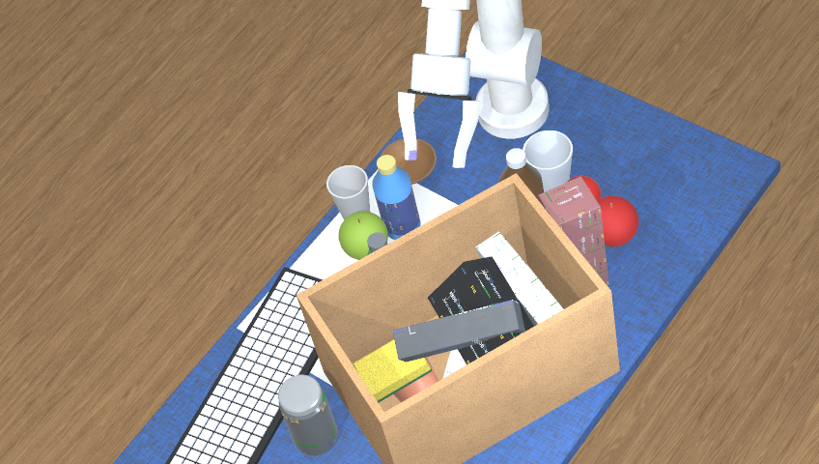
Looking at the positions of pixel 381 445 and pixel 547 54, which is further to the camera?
pixel 547 54

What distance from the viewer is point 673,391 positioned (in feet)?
11.981

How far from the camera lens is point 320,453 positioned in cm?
275.9

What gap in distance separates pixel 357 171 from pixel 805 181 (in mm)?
1312

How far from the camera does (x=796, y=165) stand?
3.927 m

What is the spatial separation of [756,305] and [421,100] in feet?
3.074

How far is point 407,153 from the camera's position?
274.6 cm

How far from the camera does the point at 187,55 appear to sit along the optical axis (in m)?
4.380

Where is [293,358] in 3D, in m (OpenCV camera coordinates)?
(-0.182, 0.197, 2.856)

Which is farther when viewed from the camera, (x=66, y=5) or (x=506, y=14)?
(x=66, y=5)

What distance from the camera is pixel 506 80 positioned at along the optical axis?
2963 mm

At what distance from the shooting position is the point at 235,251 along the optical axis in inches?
158.16

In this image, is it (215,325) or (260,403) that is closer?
(260,403)

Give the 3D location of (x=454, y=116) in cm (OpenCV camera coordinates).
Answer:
(7.7, -19.7, 311.3)

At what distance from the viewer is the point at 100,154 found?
424.0cm

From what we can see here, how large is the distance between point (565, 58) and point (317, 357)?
1.547 m

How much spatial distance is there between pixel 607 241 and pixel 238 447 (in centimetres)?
65.9

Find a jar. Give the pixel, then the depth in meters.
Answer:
(307, 415), 2.673 meters

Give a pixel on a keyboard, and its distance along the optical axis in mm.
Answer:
(252, 382), 2841 mm
